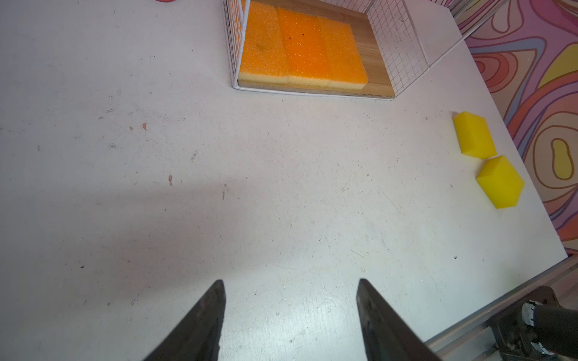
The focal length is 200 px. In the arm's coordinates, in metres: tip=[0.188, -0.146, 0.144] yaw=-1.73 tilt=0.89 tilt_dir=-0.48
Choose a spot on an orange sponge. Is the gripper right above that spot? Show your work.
Orange sponge: pixel (310, 72)
Going straight down, the gripper lands at: (240, 274)
Error right in the image: about 0.072 m
Error up in the image: about 0.248 m
Image right, in the arm's axes = (cos(yaw), sin(yaw)) = (cos(-1.73), sin(-1.73)) = (-0.159, -0.987)
Image up, in the arm's axes = (-sin(yaw), cos(yaw)) = (0.987, -0.159)
Move = error right * image right + error up * image up = 0.072 * (-0.159, -0.987) + 0.248 * (0.987, -0.159) = (0.233, -0.110) m
New position = tip + move = (0.188, -0.146) + (0.233, -0.110) = (0.421, -0.256) m
Distance to move = sqrt(0.233^2 + (-0.110)^2) = 0.258 m
Lined up (within 0.02 m)? 0.258 >= 0.02, so no
